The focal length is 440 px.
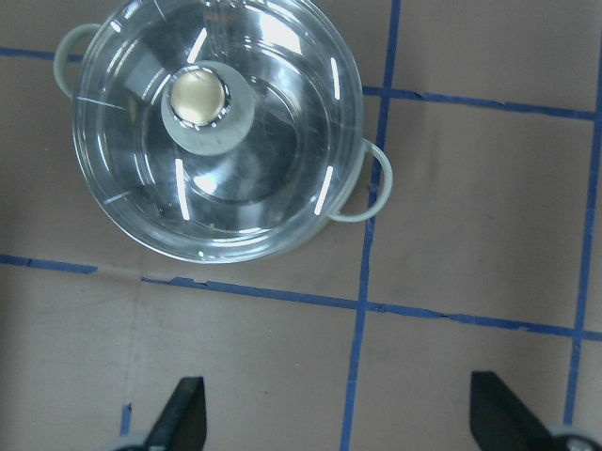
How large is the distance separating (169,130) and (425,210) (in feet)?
0.957

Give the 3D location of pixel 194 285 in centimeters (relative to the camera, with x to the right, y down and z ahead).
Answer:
(-12.2, 6.7, 49.1)

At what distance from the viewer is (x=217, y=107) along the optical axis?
11.68 inches

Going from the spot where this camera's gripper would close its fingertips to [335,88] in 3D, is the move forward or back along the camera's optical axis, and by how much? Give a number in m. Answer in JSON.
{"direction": "forward", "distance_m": 0.206}

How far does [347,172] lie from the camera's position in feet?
1.180

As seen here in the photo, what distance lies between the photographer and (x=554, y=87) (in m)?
0.482

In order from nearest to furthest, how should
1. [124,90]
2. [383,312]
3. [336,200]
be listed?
[336,200] → [124,90] → [383,312]

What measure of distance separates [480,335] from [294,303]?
206 millimetres

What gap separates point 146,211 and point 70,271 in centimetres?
19.3

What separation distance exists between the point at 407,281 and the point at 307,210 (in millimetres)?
182

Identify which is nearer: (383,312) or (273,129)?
(273,129)

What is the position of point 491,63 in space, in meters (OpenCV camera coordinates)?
(0.209, -0.180, 0.485)

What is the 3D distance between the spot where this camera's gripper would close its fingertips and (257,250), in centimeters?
20.7

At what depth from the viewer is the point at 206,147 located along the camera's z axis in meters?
0.322

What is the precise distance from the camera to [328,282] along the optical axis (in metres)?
0.486

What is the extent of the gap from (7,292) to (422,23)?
1.839ft

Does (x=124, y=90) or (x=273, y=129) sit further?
(x=273, y=129)

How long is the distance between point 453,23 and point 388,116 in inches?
5.06

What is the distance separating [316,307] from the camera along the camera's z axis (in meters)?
0.485

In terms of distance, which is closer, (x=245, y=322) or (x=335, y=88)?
(x=335, y=88)

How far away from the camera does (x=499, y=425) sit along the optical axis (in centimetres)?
12.4

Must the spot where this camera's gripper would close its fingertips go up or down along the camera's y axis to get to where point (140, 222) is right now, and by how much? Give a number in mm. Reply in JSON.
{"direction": "up", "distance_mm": 60}

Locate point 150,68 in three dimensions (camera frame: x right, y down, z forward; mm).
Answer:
(-142, -146, 406)

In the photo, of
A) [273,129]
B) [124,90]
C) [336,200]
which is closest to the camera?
[336,200]

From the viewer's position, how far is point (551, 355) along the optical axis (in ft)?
1.558

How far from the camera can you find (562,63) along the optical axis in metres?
0.482

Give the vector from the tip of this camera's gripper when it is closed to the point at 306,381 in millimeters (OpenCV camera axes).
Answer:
(-8, 115, 323)
